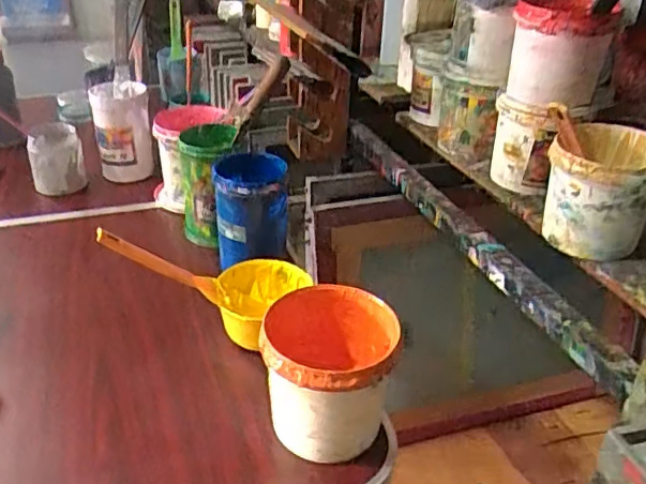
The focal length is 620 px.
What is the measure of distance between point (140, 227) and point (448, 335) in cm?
67.8

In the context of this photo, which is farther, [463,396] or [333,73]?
[463,396]

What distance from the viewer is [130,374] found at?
0.68 m

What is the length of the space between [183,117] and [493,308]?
69.8 cm

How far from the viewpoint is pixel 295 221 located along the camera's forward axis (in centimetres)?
122.6

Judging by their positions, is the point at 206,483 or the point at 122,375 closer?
the point at 206,483

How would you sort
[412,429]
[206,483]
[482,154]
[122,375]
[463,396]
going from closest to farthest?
[206,483] < [122,375] < [482,154] < [412,429] < [463,396]

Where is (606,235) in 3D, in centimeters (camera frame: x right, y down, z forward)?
(31.8, -0.8, 71.5)

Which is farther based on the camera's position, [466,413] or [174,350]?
[466,413]

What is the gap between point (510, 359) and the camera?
130.4 cm

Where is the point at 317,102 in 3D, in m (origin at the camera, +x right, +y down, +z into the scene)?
(-0.010, -0.255, 1.125)

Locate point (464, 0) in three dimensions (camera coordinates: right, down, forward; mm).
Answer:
(203, -348, 902)

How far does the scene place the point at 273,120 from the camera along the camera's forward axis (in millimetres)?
1418

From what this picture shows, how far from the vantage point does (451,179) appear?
115.6 cm

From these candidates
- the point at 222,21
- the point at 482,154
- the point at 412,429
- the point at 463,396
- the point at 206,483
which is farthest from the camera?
the point at 222,21

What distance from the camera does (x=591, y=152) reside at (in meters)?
0.77

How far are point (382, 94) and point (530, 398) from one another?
2.355ft

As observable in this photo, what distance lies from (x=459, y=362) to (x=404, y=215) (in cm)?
39.4

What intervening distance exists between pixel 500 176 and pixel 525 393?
62.9 cm

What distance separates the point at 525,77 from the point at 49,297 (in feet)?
2.36

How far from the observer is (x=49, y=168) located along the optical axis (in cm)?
94.4

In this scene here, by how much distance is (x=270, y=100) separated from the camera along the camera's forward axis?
1.40 metres

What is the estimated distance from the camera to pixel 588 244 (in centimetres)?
72.7
